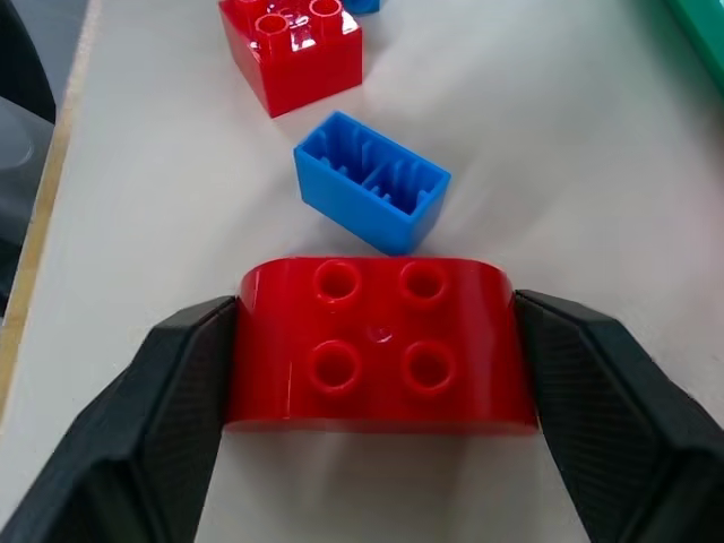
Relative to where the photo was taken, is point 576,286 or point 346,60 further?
point 346,60

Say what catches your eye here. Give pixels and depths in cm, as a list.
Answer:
- rounded red block (379, 345): 7.9 cm

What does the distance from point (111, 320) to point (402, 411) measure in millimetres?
71

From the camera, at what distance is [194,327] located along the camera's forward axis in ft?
0.241

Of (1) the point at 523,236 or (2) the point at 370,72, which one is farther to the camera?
(2) the point at 370,72

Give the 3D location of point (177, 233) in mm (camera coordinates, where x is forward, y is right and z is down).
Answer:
(113, -46, -9)

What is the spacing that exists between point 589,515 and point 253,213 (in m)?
0.095

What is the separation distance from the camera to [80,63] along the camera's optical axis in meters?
0.143

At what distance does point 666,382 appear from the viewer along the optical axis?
0.061 m

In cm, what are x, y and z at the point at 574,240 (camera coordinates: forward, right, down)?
(11.0, 5.4, -0.7)

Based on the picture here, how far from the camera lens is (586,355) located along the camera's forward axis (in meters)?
0.068

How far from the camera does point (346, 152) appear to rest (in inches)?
4.37

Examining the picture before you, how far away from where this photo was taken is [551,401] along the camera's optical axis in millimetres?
78

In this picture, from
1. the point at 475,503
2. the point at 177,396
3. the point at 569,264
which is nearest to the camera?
the point at 177,396

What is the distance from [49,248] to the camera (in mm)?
112

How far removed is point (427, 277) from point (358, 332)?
0.056 feet

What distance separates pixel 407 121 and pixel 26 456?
4.77 inches

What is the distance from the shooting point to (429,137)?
4.97 inches
